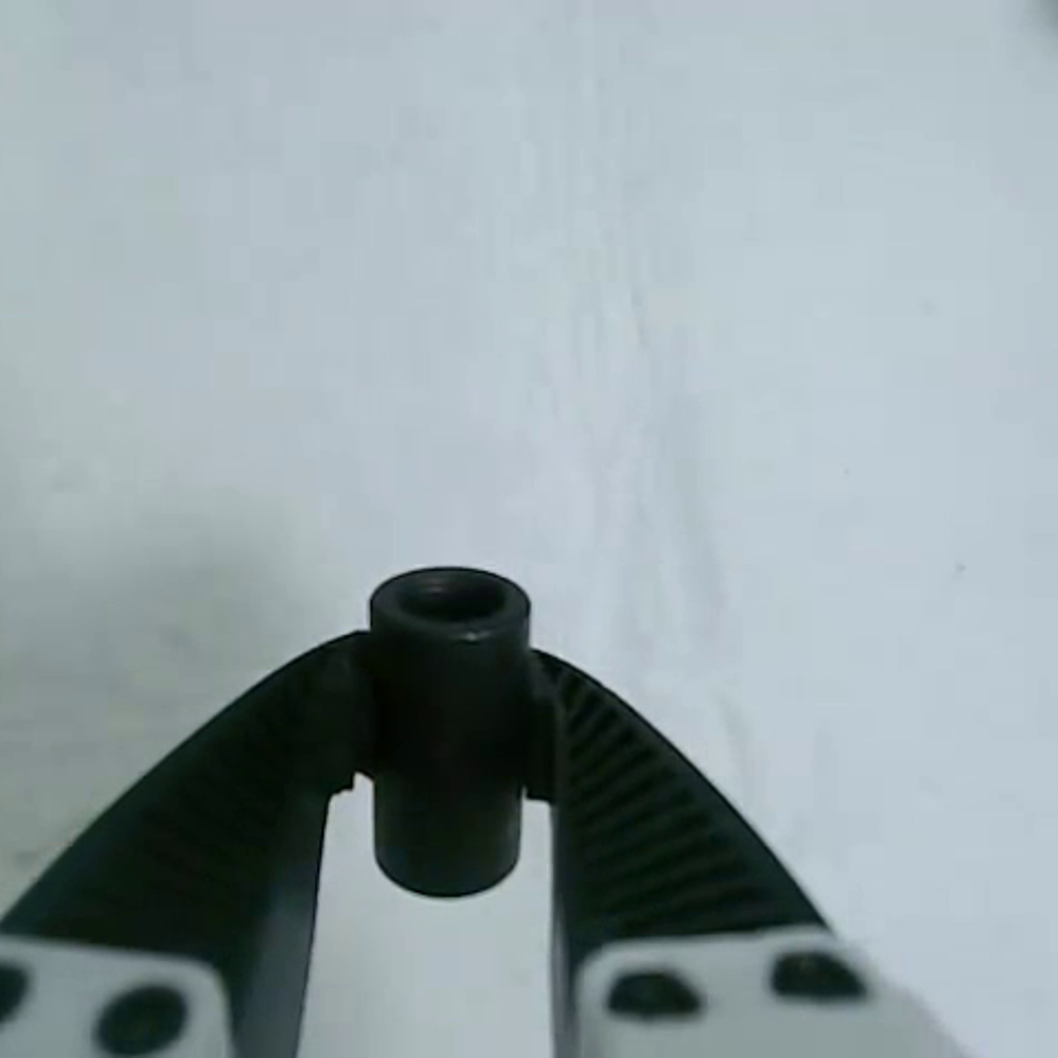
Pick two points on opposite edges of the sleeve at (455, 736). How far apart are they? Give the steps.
Real size ≈ 4.4 cm
Edges: (455, 567), (455, 895)
Size in pixels = 895 - 567 = 328 px
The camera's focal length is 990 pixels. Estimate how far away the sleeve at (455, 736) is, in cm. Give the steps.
Depth = focal length * real size / size in pixels = 990 * 4.4 / 328 = 13.3 cm
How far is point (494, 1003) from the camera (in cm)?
17.5
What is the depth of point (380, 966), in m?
0.177
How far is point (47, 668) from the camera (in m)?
0.190
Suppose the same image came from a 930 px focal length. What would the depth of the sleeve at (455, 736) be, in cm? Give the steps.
Depth = focal length * real size / size in pixels = 930 * 4.4 / 328 = 12.5 cm
